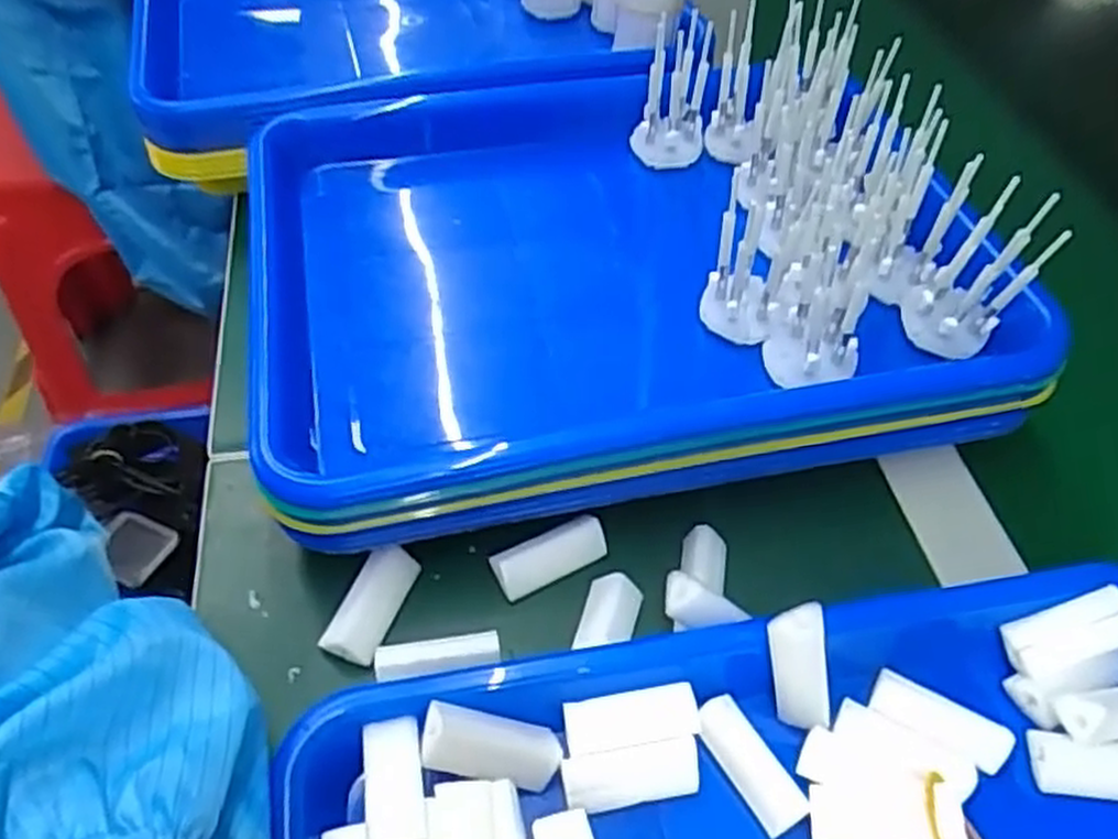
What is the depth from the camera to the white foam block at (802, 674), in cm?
29.3
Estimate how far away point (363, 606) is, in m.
0.324
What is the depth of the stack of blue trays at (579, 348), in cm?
41.4
